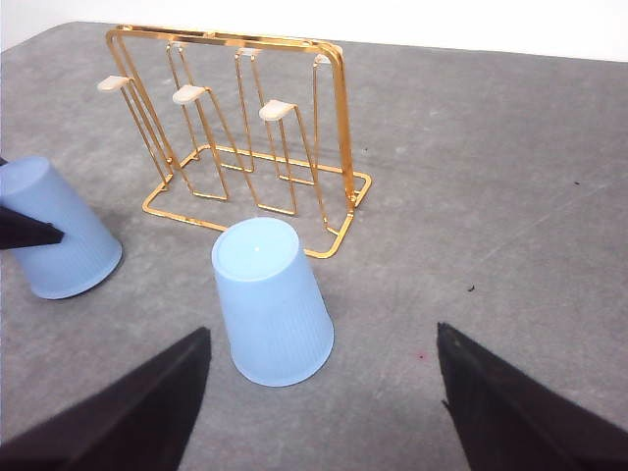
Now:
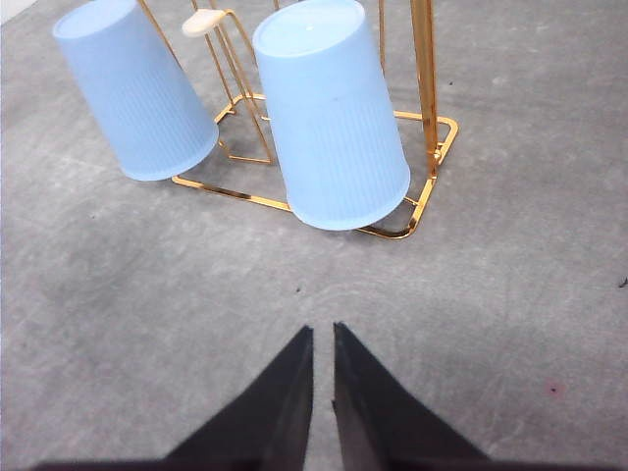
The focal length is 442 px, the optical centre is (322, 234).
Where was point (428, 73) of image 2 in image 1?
[343, 141]
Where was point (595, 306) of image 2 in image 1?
[451, 303]
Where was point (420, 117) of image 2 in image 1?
[341, 171]
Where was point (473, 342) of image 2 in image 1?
[371, 328]
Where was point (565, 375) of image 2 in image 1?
[429, 347]
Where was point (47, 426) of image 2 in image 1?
[32, 400]
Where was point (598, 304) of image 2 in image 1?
[453, 302]
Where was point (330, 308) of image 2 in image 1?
hidden
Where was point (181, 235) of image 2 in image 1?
[148, 253]
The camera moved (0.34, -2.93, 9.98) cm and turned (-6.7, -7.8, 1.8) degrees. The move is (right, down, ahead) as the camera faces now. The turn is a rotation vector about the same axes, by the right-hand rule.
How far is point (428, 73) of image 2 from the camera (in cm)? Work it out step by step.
Match in image 1: (343, 141)
Lens distortion: small
Without the rotation = (343, 141) rotated by (6.7, 7.8, -1.8) degrees = (402, 82)
Disparity in x = 402 − 428 = -26 px
Pixels from centre = 402 − 322 = 80 px
Depth = (focal length × move right − pixels from centre × move ahead) / disparity = (442 × 0.34 − 80 × 9.98) / (-26) = (150.28 − 798.4) / (-26) = -648.12 / (-26) = 24.9 cm
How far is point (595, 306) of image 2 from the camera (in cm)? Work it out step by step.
Match in image 1: (451, 303)
Lens distortion: small
Without the rotation = (451, 303) rotated by (6.7, 7.8, -1.8) degrees = (519, 248)
Disparity in x = 519 − 595 = -76 px
Pixels from centre = 519 − 322 = 197 px
Depth = (focal length × move right − pixels from centre × move ahead) / disparity = (442 × 0.34 − 197 × 9.98) / (-76) = (150.28 − 1966.06) / (-76) = -1815.78 / (-76) = 23.9 cm
